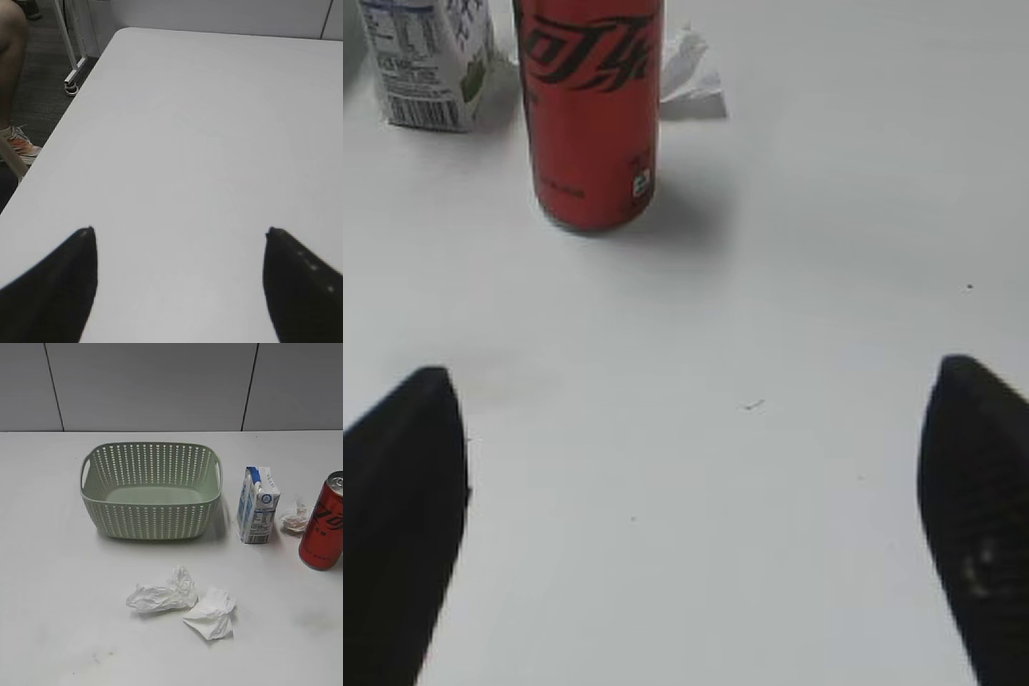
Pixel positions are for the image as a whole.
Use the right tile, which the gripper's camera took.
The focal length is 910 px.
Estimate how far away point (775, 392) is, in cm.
36.5
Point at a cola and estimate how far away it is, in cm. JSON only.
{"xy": [591, 52], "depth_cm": 32.8}
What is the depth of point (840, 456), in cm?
35.1
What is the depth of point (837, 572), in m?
0.32
